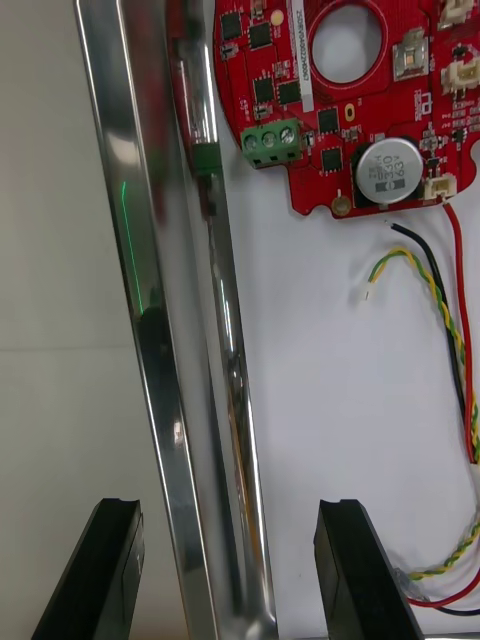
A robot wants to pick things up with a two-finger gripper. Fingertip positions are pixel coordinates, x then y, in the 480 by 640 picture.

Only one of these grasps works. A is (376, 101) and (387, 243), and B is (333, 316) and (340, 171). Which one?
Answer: A

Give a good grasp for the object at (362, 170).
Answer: [[354, 108], [410, 238]]

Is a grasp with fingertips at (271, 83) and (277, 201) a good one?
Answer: Yes

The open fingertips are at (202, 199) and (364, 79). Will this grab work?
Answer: No

